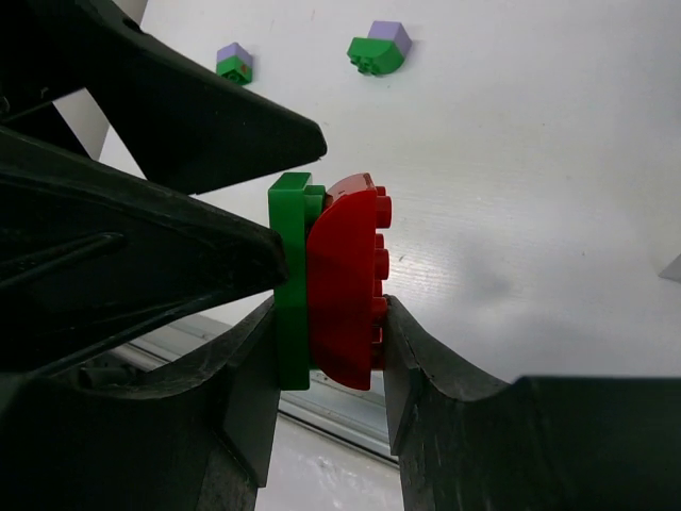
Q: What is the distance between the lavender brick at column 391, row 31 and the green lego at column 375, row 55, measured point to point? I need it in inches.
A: 1.1 in.
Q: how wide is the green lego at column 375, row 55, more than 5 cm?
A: No.
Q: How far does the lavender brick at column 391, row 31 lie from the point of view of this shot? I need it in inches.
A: 15.7 in.
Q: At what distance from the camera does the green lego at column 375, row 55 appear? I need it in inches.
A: 15.9 in.
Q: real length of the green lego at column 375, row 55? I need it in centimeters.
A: 5.5 cm.
